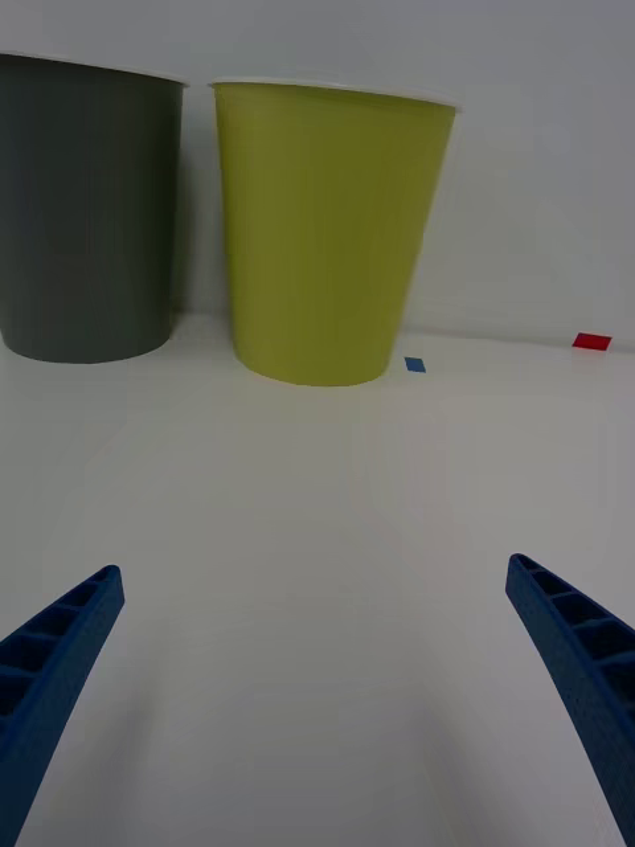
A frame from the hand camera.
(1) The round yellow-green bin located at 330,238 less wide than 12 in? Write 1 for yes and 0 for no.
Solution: 1
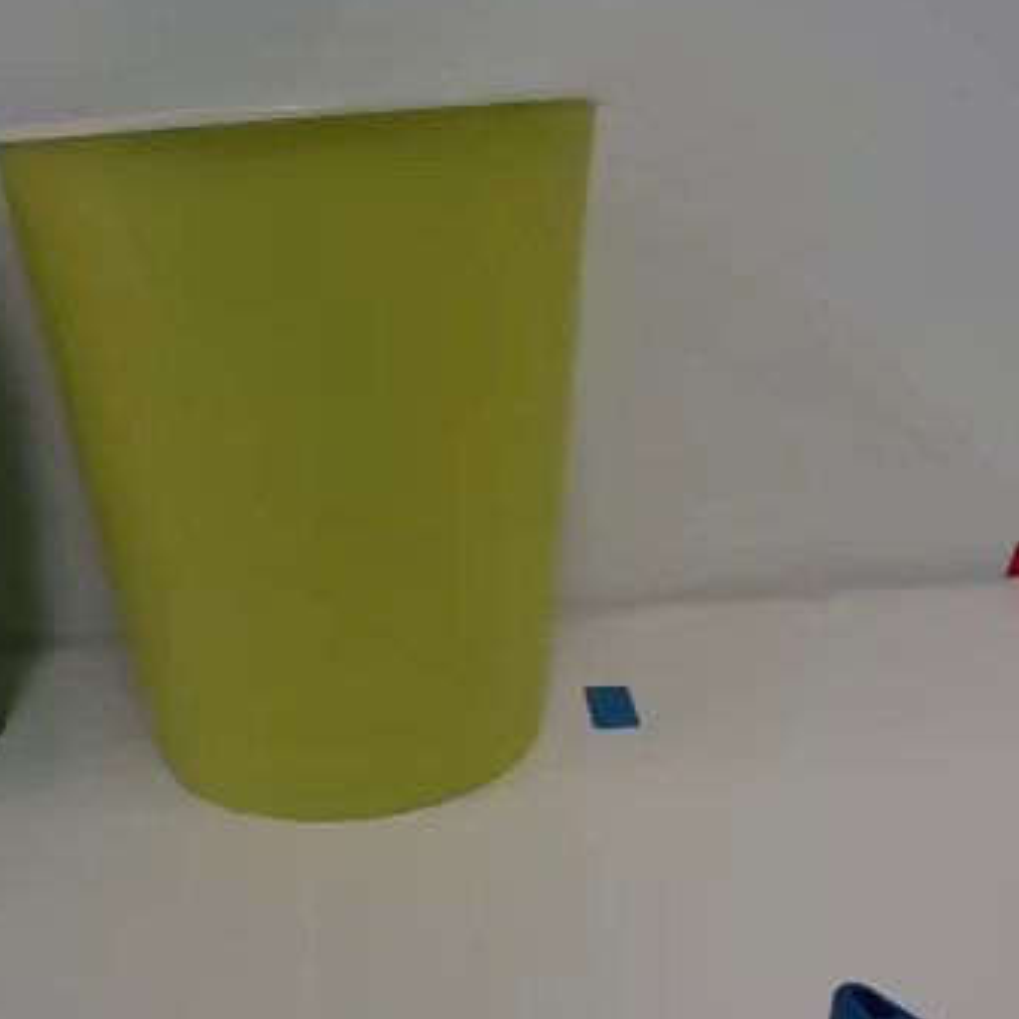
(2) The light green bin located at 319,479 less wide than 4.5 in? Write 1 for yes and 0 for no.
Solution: 0
